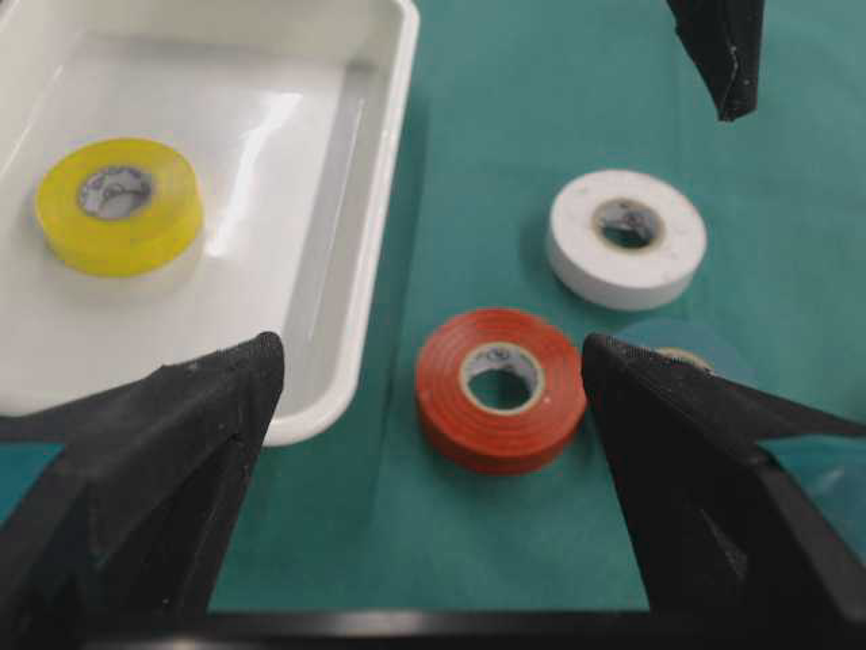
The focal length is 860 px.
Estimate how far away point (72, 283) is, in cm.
40.3
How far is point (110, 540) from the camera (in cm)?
9.4
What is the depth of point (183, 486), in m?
0.136
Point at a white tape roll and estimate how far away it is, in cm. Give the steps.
Pixel: (627, 240)
Edges: (551, 216), (699, 265)
Apparent span = sqrt((699 - 551)^2 + (265 - 216)^2) = 156 px
Physical span ≈ 7.4 cm
Distance from the camera = focal length * physical span / apparent span = 860 * 7.4 / 156 = 40.8 cm
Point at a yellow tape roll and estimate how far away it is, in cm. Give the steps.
Pixel: (118, 203)
Edges: (45, 233), (197, 182)
Apparent span = sqrt((197 - 45)^2 + (233 - 182)^2) = 160 px
Physical span ≈ 7.3 cm
Distance from the camera = focal length * physical span / apparent span = 860 * 7.3 / 160 = 39.2 cm
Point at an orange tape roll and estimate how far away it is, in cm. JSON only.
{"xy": [485, 439], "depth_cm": 34.9}
